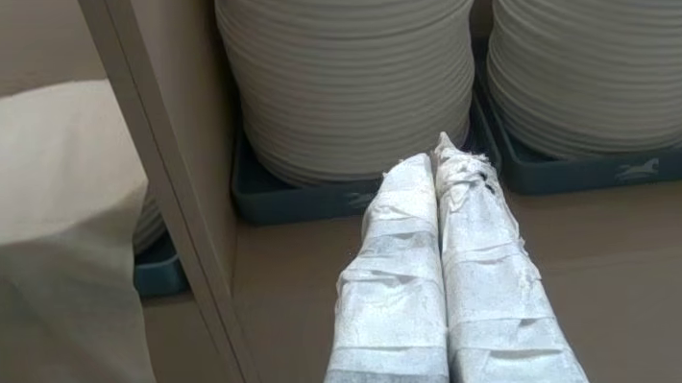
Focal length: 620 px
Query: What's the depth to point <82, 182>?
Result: Roughly 572 millimetres.
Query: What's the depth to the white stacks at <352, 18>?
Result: Roughly 490 millimetres.
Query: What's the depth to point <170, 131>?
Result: Roughly 438 millimetres.
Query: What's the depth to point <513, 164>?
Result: Roughly 593 millimetres.
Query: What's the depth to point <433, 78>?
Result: Roughly 554 millimetres.
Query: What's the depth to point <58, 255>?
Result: Roughly 526 millimetres.
